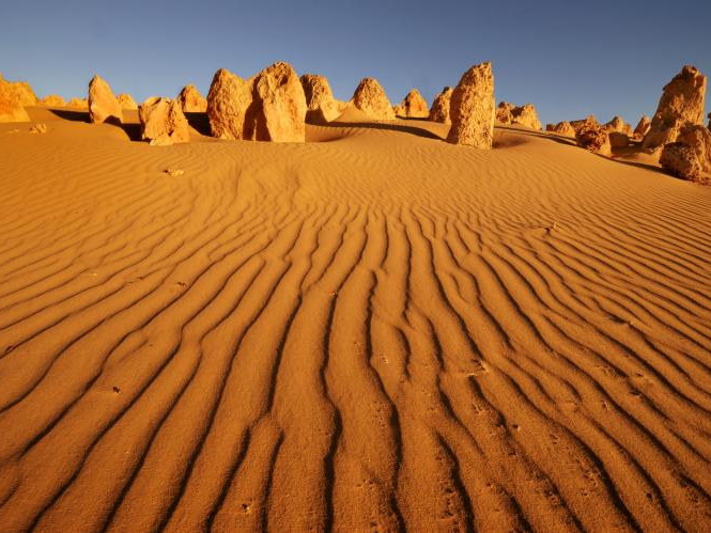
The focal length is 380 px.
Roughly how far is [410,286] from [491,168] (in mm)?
6340

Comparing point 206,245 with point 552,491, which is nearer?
point 552,491

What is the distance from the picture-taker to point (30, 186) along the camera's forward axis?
4.98 metres

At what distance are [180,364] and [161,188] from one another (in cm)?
388

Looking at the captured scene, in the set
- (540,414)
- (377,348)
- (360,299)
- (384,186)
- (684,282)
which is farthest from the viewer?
(384,186)

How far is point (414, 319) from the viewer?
2445 millimetres

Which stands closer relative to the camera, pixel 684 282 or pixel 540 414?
pixel 540 414

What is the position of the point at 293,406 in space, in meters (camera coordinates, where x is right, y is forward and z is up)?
(-0.28, 1.71, -0.62)

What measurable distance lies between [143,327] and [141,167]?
4.45 metres

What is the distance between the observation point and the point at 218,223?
13.7 feet

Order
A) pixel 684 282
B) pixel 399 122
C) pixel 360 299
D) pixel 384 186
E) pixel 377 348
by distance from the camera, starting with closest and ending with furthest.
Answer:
1. pixel 377 348
2. pixel 360 299
3. pixel 684 282
4. pixel 384 186
5. pixel 399 122

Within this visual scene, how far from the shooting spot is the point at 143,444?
1490 mm

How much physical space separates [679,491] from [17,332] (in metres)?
3.25

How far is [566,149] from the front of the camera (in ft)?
36.8

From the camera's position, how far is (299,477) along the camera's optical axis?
1.39m

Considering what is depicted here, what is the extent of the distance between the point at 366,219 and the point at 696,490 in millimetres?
3582

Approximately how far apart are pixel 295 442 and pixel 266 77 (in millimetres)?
9841

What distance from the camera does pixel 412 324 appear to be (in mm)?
2398

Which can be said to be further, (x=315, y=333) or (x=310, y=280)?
(x=310, y=280)

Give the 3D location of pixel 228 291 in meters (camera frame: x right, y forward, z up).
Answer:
(-0.90, 2.72, -0.17)

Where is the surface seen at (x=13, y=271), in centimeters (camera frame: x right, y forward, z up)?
(-270, 303, -4)

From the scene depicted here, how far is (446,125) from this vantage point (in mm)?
15486

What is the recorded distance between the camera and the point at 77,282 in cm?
284
